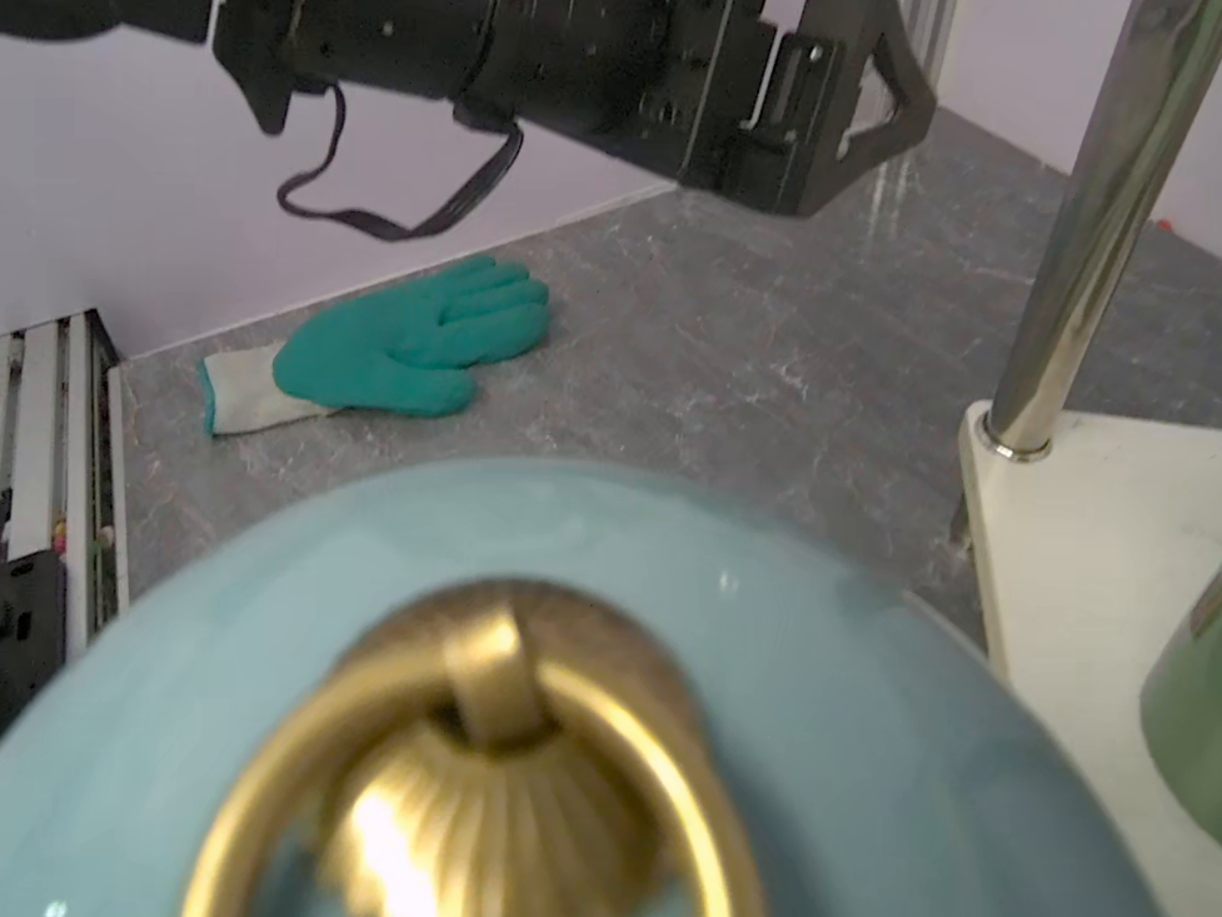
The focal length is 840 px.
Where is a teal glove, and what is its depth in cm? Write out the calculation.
Pixel: (394, 344)
Opposite edges: (208, 423), (547, 306)
Size in the image = √((547 − 208)² + (423 − 306)²) = 359 px
True size ≈ 21.9 cm
Distance from the camera = focal length × true size / size in the image = 840 × 21.9 / 359 = 51.2 cm
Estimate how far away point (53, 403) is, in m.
0.540
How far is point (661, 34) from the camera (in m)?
0.224
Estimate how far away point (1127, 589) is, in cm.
32.0
